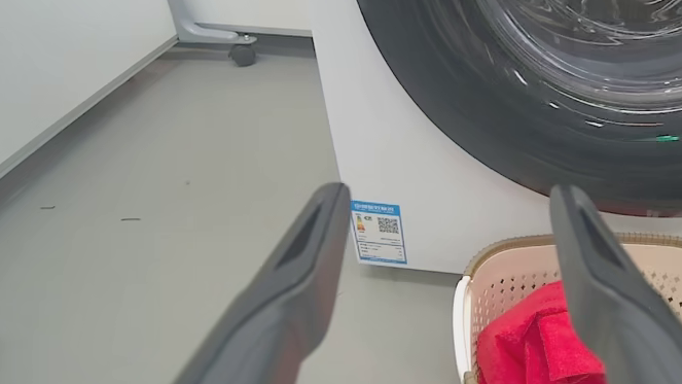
Is it the surface at (178, 158) or the surface at (117, 361) that's closer to the camera?
[A] the surface at (178, 158) [B] the surface at (117, 361)
Answer:
B
The surface at (43, 361) — depth?
[A] 0.673 m [B] 0.363 m
Answer:
A
is the surface at (430, 306) nearer to camera compared to the surface at (160, 81)
[A] Yes [B] No
Answer:
A
Distance between the surface at (430, 306) and the surface at (672, 222) please
[A] 0.094 m [B] 0.168 m [C] 0.302 m
Answer:
C
